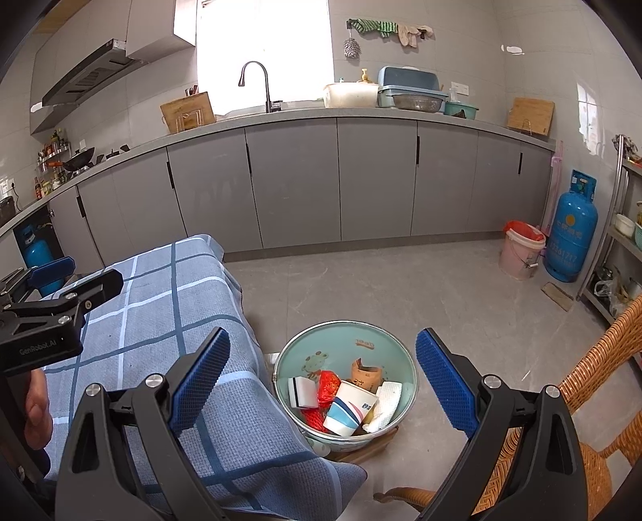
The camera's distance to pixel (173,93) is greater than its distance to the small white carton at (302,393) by 82.7 centimeters.
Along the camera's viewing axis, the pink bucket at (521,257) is 99.2 centimeters out.
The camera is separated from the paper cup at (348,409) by 33.6 centimeters.
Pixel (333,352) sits 46.2 centimeters from the camera.
